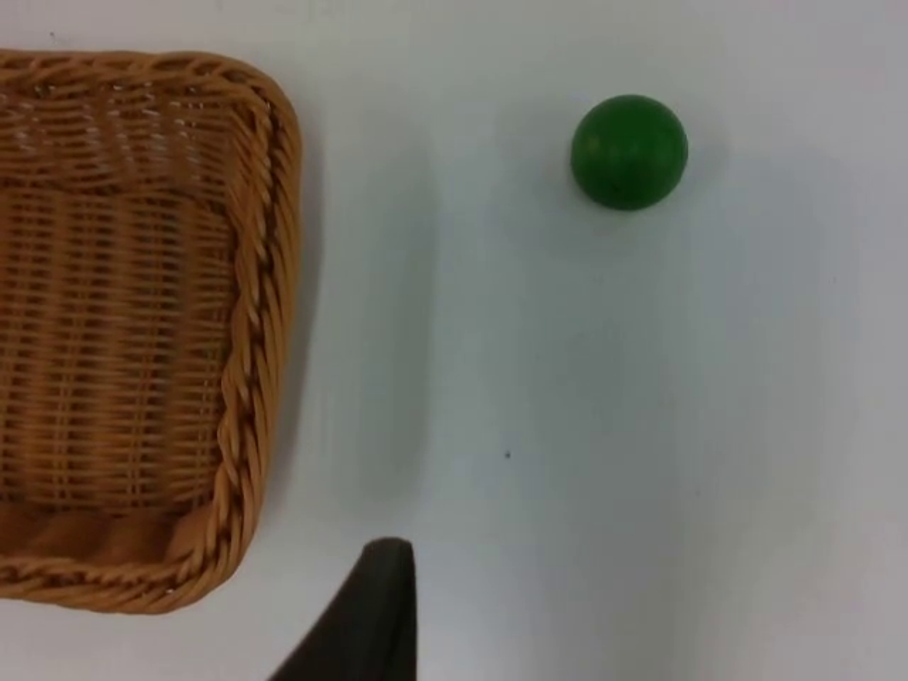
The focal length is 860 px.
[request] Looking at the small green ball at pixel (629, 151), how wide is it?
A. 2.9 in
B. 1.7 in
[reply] B. 1.7 in
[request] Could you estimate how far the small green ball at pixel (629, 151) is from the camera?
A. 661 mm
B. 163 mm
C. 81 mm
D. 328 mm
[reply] D. 328 mm
